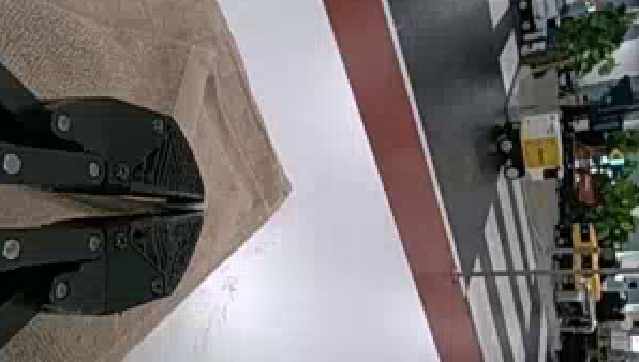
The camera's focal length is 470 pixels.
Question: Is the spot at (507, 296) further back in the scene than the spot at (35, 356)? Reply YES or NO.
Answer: YES.

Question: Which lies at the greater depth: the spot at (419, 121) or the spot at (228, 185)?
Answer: The spot at (419, 121).

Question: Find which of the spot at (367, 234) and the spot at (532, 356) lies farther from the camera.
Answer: The spot at (532, 356).

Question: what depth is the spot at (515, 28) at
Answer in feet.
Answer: 25.8 feet.

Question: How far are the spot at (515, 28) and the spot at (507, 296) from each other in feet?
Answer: 16.5 feet.

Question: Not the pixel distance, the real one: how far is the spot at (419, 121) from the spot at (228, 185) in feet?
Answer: 10.0 feet.

